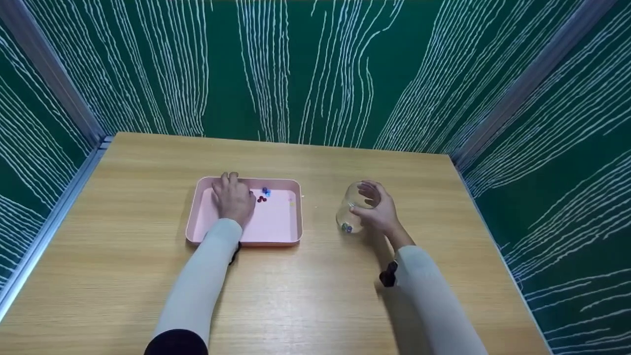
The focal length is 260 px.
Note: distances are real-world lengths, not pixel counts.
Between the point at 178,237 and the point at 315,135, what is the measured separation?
19.39 inches

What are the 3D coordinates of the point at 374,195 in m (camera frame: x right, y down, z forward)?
(0.175, 0.038, 0.638)

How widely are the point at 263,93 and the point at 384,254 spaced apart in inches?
20.91

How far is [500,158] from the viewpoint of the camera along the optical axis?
31.02 inches

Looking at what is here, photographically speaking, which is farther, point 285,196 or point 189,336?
point 285,196

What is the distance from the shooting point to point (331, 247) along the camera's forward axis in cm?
65.2

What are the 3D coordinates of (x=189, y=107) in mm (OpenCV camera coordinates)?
(-326, -206, 745)

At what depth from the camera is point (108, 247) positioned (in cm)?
59.2

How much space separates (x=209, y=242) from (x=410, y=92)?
2.113 ft

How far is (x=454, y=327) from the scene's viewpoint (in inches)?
16.06

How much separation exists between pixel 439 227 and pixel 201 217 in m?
0.642

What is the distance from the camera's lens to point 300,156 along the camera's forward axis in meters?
0.823

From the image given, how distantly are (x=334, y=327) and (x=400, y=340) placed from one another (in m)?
0.140

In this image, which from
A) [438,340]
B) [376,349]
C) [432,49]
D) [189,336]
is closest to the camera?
[189,336]

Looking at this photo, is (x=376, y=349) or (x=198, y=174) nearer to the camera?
(x=376, y=349)

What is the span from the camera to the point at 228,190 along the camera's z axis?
24.55 inches

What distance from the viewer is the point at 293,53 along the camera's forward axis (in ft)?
2.062

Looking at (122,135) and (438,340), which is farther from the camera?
(122,135)

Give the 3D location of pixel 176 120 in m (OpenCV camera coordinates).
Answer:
(-0.382, -0.178, 0.780)

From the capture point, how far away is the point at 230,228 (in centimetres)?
52.3

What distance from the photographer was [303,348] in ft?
1.674

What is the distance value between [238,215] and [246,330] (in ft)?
0.763

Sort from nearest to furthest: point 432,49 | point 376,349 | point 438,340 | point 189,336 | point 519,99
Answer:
point 189,336 < point 438,340 < point 376,349 < point 432,49 < point 519,99
